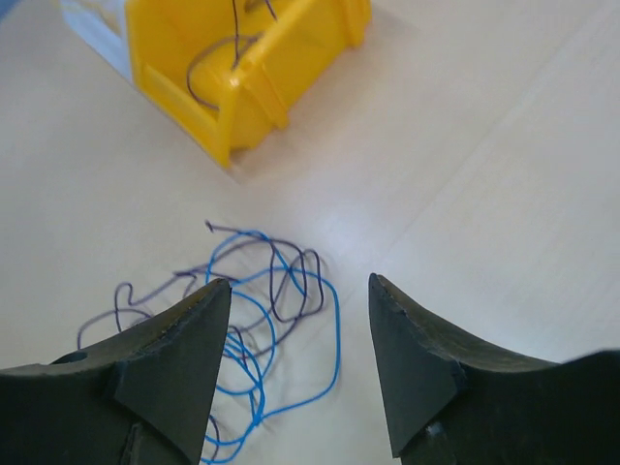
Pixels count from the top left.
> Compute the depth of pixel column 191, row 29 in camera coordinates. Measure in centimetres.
Looks like 30.3 centimetres.
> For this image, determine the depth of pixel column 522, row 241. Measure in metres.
Roughly 0.240 metres from the viewpoint.
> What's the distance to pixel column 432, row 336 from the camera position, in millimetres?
It's 85 millimetres away.
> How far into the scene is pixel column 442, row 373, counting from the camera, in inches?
It's about 2.6 inches away.
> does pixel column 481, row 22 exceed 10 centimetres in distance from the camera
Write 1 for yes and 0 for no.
1
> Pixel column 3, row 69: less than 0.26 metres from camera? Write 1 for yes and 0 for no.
0
